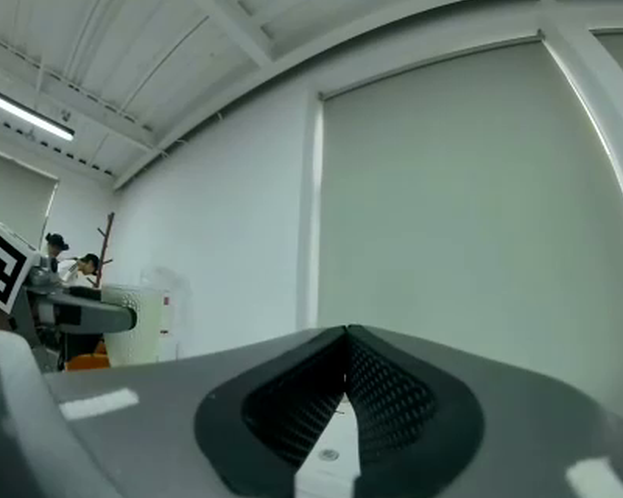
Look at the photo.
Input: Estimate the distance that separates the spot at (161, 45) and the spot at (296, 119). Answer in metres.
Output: 1.441m
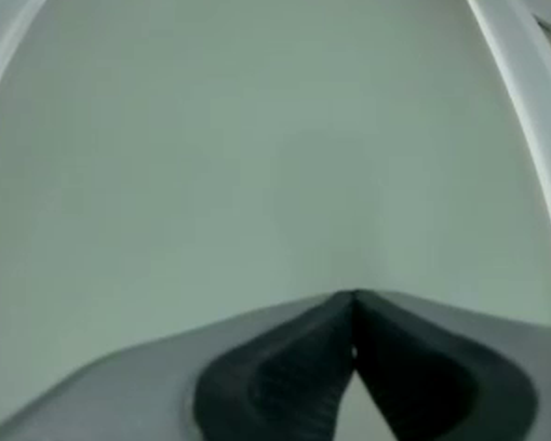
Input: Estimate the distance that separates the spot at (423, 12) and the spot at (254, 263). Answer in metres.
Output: 1.066m
